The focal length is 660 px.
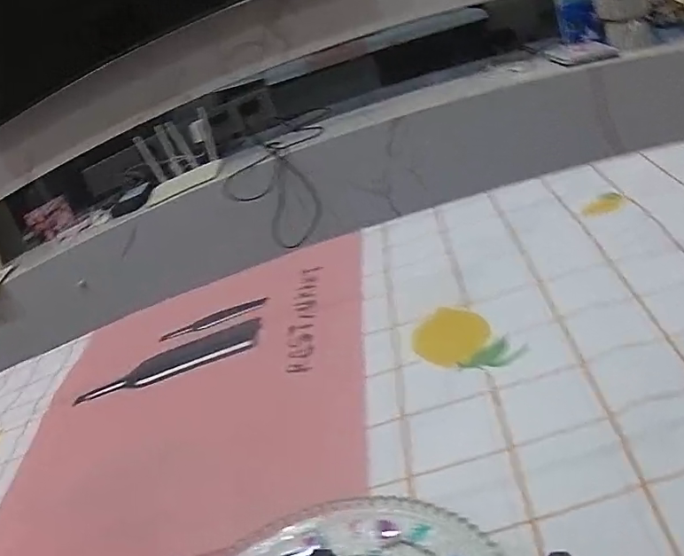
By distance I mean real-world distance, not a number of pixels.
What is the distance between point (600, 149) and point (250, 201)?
32.27 inches

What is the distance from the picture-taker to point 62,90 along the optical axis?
167.5cm

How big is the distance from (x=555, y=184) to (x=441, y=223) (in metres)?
0.11

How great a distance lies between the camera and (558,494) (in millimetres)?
280

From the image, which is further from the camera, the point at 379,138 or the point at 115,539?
the point at 379,138

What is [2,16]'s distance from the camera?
4.891ft

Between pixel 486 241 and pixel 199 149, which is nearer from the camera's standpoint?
pixel 486 241

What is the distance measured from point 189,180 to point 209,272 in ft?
0.77

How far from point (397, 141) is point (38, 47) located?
0.97 metres

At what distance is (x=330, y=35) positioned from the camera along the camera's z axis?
5.333 feet

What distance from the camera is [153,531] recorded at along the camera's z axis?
0.36m

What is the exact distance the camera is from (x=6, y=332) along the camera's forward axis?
1.70m

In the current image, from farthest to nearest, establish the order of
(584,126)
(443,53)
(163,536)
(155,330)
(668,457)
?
1. (443,53)
2. (584,126)
3. (155,330)
4. (163,536)
5. (668,457)

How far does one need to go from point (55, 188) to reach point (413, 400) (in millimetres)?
1713

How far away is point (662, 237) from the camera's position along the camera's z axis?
443mm

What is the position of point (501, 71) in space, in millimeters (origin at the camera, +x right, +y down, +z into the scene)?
(369, -517, 1549)

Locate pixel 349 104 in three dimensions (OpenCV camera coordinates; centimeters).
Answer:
(1.0, -45.4, 169.8)

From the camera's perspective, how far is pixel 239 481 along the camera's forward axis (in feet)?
1.23

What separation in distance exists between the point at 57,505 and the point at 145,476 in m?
0.08

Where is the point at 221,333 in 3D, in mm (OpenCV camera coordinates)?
(-103, 45, 559)

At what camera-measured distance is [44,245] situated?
69.65 inches

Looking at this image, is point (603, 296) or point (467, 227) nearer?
point (603, 296)

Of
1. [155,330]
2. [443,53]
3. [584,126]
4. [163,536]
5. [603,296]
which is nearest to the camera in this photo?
[163,536]
